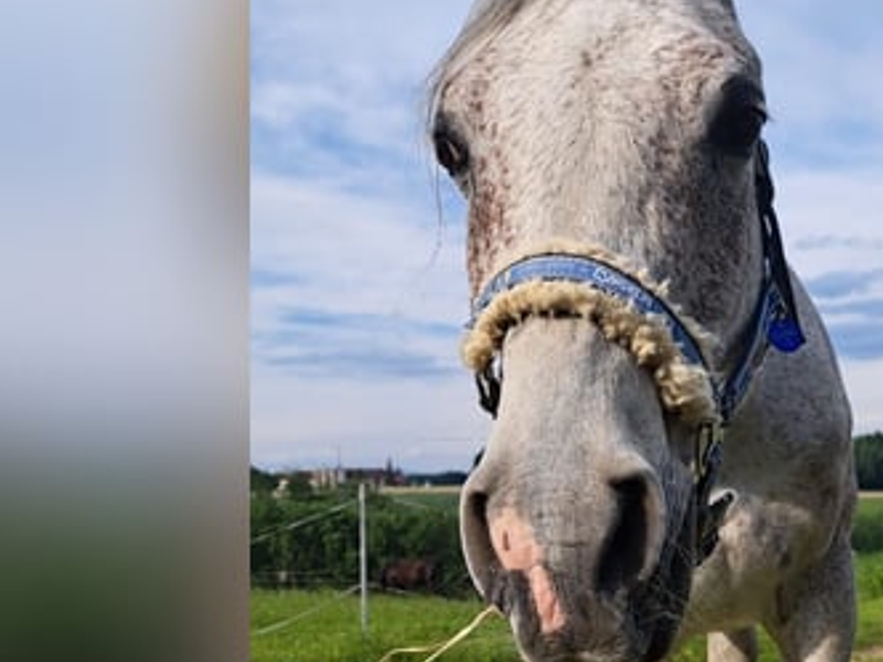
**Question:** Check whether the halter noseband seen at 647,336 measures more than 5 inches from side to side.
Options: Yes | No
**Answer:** Yes

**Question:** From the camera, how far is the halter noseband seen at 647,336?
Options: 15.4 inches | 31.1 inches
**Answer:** 31.1 inches

